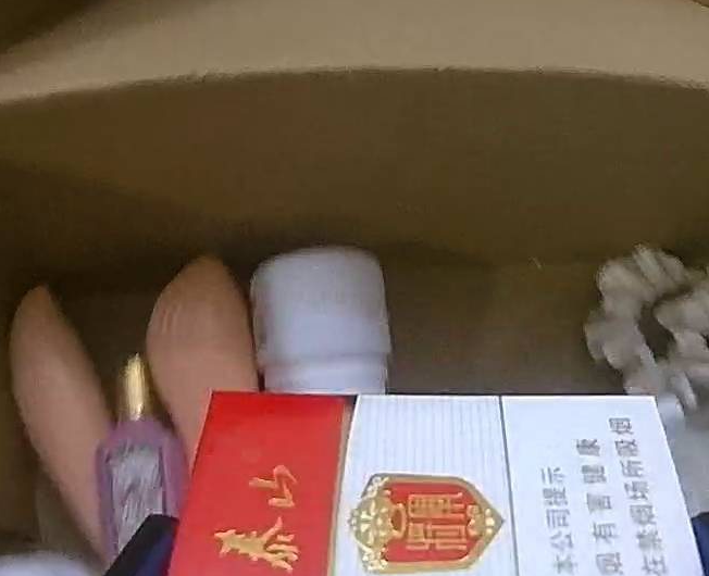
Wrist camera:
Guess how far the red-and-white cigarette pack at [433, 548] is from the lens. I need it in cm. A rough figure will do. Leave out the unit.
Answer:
9
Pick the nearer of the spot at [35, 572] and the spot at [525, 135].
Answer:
spot at [35, 572]
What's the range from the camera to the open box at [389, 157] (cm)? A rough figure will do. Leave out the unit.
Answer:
17
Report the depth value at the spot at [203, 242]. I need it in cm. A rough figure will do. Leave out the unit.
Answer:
20
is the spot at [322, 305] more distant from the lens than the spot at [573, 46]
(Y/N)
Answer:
Y.
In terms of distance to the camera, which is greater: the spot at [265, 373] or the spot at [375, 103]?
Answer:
spot at [265, 373]
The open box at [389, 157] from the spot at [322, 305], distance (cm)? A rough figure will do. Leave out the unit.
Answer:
4
